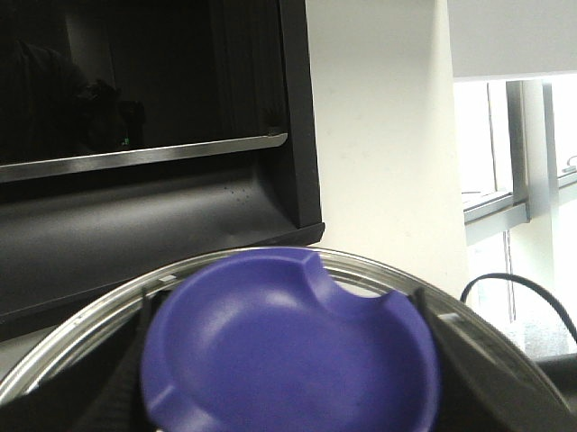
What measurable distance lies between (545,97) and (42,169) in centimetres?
153.7

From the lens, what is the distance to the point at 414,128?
67.3cm

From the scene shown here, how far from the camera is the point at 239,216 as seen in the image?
0.459 m

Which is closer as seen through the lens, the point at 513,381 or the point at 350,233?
the point at 513,381

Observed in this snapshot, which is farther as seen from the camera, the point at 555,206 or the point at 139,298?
the point at 555,206

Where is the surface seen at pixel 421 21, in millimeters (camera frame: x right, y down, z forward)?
(199, -264, 670)

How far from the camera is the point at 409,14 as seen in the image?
65.4 cm

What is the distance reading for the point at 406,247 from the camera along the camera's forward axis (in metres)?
0.678

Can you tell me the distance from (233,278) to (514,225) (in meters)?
1.595

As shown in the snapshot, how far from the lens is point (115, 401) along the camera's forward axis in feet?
0.224

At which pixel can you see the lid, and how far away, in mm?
(288, 346), 89 mm

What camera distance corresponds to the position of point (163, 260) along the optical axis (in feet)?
1.318

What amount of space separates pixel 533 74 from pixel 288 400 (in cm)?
123.5

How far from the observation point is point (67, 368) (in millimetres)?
72

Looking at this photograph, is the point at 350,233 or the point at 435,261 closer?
the point at 350,233

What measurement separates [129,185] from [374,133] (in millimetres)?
354

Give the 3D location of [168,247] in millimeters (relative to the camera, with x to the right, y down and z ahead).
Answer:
(-112, 47, 410)

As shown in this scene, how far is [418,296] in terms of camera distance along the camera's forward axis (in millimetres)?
99
